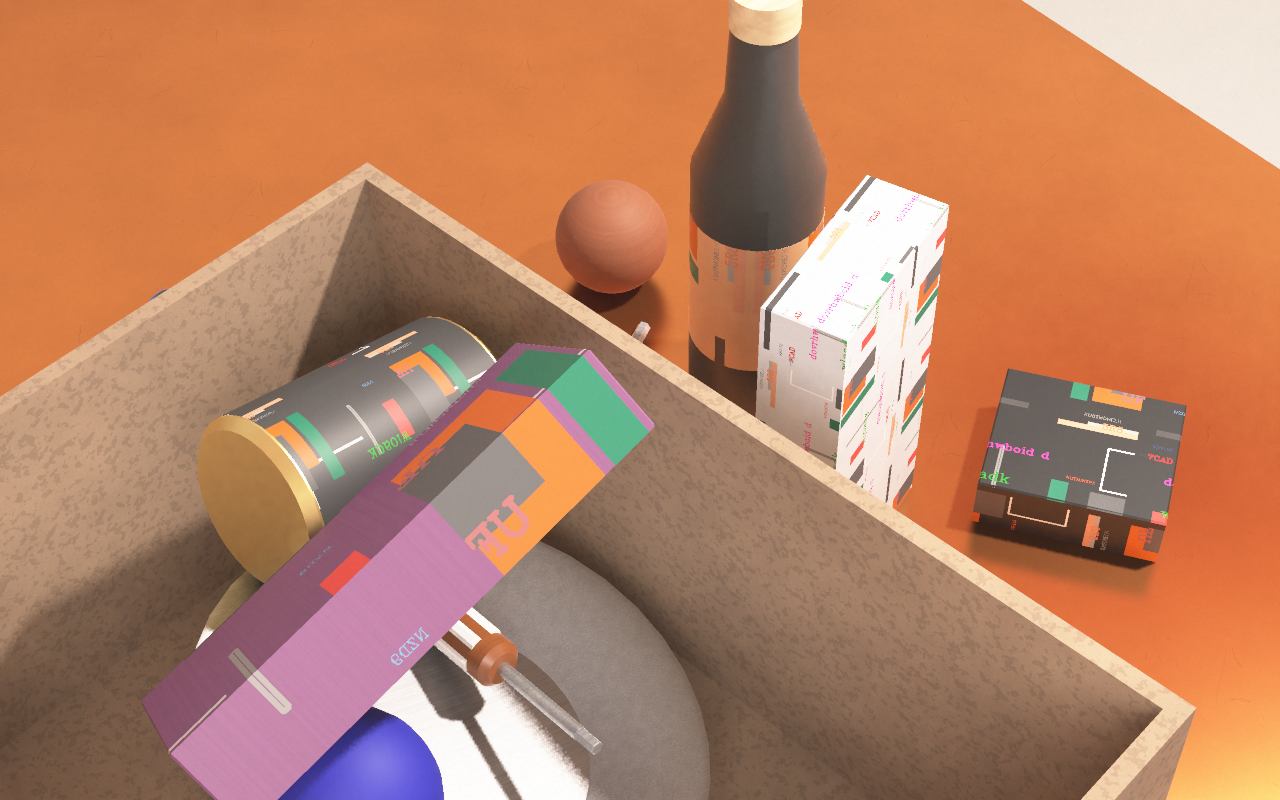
**In this image, which is closer: the can at (x=328, y=437) or the box at (x=1080, y=464)?**
The can.

**Can you tell me whether the screwdriver at (x=498, y=666) or the surface at (x=1188, y=104) is closer to the camera?**
The screwdriver at (x=498, y=666).

**How far from the camera would you say the surface at (x=1278, y=461) is (centimeters)?**
Roughly 94.1 cm.

**Give an estimate of the distance between the screwdriver at (x=498, y=666) and the can at (x=328, y=437). [centimeters]**
Roughly 11.2 cm.

